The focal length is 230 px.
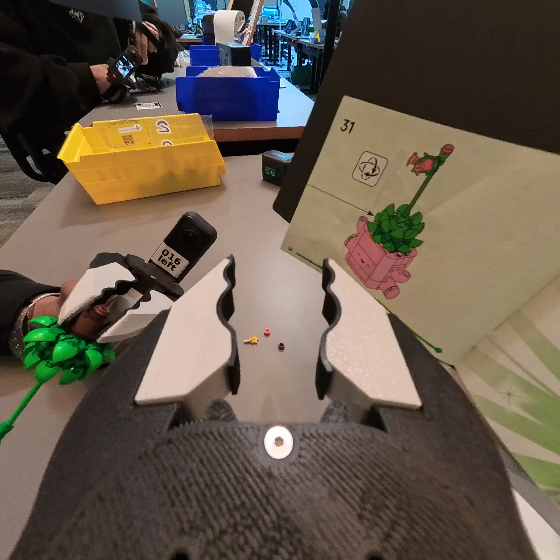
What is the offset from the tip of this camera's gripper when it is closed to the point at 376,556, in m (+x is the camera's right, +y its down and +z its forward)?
(0.015, 0.058, -0.116)

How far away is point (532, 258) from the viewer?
106 mm

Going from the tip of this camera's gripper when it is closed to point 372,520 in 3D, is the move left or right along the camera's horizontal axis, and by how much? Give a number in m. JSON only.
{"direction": "right", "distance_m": 0.016}

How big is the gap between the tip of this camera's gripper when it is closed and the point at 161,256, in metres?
0.195

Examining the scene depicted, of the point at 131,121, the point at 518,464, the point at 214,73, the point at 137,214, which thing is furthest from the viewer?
the point at 214,73

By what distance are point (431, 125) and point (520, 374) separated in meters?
0.131

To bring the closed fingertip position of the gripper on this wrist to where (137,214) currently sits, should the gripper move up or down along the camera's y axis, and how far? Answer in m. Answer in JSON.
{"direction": "up", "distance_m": 0.120}

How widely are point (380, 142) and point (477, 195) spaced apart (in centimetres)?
6.1

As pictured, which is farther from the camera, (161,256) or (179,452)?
(161,256)

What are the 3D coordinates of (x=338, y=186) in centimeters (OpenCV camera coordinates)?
(4.0, -6.3, 15.9)

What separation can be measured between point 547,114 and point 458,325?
101mm

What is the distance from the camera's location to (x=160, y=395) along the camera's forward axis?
62 mm

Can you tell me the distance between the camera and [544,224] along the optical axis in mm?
103

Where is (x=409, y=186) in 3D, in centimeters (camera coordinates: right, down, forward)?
(7.6, -5.5, 13.8)

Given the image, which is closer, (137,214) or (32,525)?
(32,525)

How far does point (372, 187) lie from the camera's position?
0.485 feet

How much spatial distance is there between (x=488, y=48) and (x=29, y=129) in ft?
3.867

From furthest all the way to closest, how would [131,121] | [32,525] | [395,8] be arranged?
[131,121], [395,8], [32,525]

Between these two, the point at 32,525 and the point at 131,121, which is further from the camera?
the point at 131,121

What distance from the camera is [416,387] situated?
0.065 m

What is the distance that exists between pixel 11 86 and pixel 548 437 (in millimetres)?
1174

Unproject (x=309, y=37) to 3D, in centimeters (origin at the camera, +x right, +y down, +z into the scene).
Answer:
(50.7, -415.9, 402.4)

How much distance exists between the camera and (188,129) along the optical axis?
51.3 centimetres

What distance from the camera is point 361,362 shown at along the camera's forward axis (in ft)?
0.235

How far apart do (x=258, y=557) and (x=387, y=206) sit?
156 mm

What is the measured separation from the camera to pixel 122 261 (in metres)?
0.234

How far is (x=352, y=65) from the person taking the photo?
0.171 metres
